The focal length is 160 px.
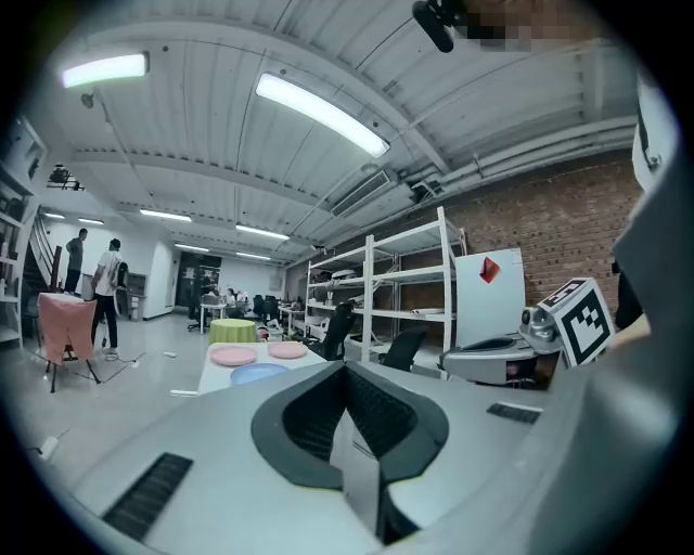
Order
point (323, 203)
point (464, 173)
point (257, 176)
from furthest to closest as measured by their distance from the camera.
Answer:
point (323, 203) → point (257, 176) → point (464, 173)

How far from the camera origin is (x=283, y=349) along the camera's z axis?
3.202 ft

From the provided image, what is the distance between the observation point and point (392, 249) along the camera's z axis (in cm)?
225.2

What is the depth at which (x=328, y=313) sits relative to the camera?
4.04 metres

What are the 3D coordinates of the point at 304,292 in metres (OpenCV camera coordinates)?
(-1.217, 0.414, 4.605)

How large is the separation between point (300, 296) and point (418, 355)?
382.1cm

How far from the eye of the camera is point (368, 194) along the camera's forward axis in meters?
2.17

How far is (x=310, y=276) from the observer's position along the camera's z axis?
12.454ft

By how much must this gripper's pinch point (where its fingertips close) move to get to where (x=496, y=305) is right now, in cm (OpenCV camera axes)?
(110.1, 15.0, 84.9)

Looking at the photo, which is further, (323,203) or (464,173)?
(323,203)

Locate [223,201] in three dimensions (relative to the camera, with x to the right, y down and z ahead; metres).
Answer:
(-2.492, -1.564, 2.695)

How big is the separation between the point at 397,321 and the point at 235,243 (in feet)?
19.19

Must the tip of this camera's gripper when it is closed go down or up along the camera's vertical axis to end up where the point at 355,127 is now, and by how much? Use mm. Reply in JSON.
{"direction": "up", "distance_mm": 1297}

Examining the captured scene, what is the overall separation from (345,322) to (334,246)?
2.68 m

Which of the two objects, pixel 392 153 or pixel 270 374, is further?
pixel 392 153

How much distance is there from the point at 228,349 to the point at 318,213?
3.08m

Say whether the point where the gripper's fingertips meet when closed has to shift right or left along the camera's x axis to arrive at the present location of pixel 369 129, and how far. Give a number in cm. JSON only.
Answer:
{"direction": "right", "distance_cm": 18.1}

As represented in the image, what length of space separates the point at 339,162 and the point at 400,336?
2182mm

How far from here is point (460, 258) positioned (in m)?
1.21

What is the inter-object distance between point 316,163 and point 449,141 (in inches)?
66.79

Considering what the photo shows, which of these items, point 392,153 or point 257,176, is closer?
point 392,153

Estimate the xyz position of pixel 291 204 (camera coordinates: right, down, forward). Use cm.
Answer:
(-108.6, -144.4, 296.5)

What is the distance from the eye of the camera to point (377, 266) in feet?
9.25

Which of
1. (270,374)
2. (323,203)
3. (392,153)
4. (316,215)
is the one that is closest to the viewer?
(270,374)

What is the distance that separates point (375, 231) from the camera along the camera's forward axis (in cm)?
302.2

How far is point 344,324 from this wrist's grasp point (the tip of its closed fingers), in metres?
1.93

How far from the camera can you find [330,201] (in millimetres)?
2859
